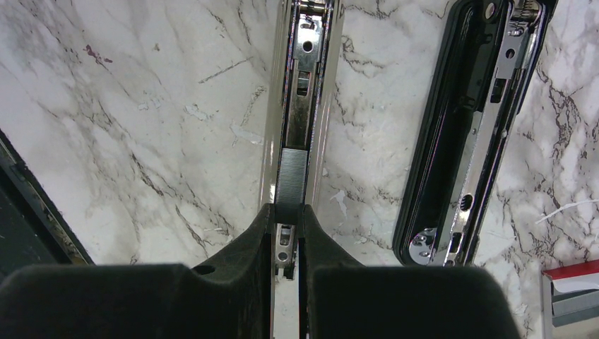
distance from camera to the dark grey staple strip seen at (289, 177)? about 143 mm
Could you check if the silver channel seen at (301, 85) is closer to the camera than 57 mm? no
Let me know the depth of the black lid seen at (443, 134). about 159 mm
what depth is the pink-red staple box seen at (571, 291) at about 195 mm
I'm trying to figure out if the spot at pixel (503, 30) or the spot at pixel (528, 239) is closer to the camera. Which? the spot at pixel (503, 30)
